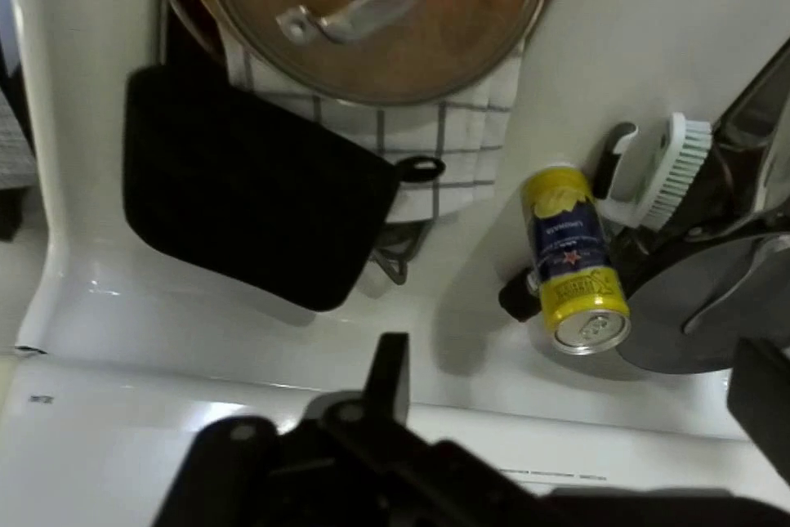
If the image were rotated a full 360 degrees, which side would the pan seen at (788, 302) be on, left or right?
right

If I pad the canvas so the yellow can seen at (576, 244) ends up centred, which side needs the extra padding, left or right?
right

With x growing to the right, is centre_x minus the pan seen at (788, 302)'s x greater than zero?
no

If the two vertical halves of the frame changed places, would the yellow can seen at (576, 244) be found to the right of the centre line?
no

